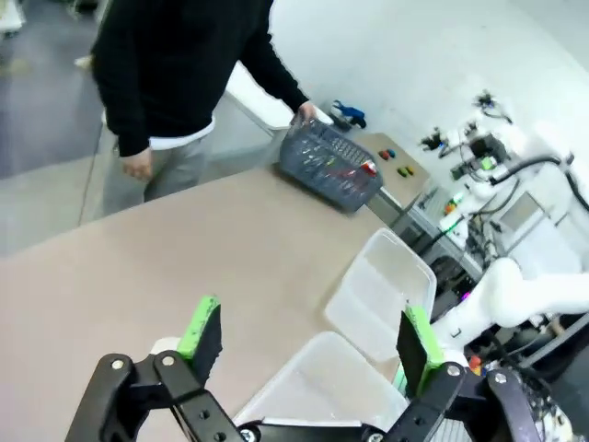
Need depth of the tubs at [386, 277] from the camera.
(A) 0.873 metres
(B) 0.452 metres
A
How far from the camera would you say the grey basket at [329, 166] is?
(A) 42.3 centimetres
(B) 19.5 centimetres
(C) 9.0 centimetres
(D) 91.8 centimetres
D
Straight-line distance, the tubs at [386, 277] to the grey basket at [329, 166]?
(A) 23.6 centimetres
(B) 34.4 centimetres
B
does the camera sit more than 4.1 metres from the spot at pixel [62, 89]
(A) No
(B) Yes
A
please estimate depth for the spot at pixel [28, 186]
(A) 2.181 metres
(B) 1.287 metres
B
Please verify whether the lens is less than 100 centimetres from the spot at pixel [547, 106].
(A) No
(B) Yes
A
